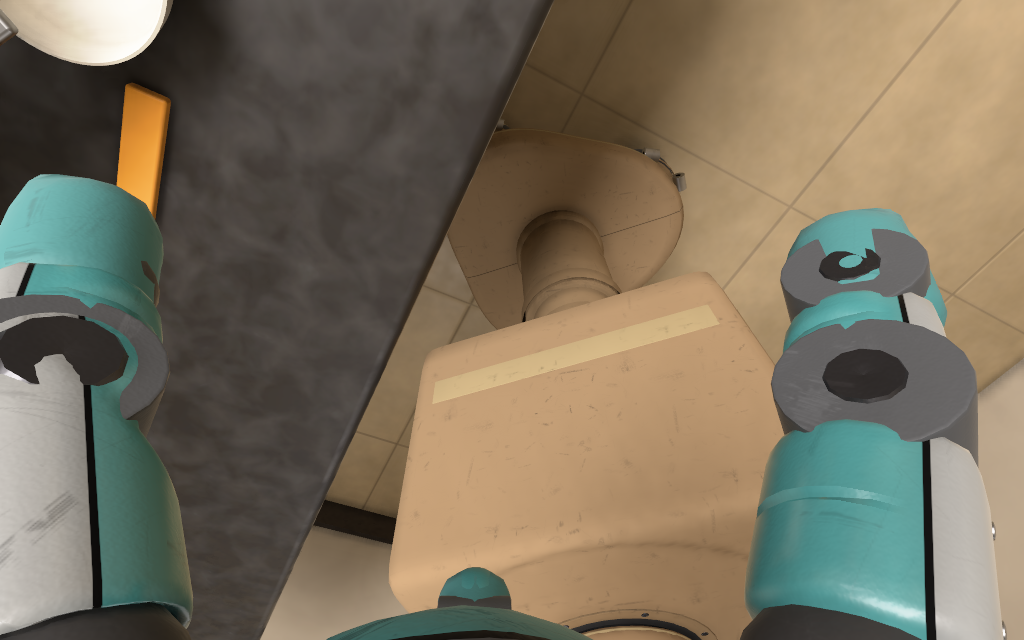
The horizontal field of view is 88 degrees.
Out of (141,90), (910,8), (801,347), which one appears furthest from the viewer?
(910,8)

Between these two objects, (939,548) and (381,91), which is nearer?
(939,548)

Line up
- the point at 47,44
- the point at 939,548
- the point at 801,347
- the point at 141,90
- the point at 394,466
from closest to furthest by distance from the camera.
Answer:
the point at 939,548 < the point at 801,347 < the point at 47,44 < the point at 141,90 < the point at 394,466

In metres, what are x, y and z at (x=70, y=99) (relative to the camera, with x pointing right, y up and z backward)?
(-0.346, 0.173, -0.417)

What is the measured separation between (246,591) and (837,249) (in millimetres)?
955

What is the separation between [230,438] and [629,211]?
0.78 m

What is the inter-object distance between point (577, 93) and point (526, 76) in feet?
0.38

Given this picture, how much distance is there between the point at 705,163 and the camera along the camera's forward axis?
1.25 meters

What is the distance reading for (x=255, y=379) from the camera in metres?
0.58

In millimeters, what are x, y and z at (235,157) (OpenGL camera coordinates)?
(-232, 136, -446)

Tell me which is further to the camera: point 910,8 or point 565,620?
point 910,8

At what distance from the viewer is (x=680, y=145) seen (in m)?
1.23

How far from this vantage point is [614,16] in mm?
1080

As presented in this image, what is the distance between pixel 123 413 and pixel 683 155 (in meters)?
1.32

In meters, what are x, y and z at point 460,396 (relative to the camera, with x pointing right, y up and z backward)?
(-0.050, -0.075, -0.519)

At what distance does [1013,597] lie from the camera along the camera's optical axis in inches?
56.98

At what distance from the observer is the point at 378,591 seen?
176.0 cm

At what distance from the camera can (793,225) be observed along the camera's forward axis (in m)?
1.35

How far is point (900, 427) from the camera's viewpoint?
2.50 inches

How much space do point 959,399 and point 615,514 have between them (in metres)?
0.33

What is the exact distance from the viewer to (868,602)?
5.2 cm

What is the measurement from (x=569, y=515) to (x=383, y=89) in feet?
1.16

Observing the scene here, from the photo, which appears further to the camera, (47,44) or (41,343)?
(47,44)
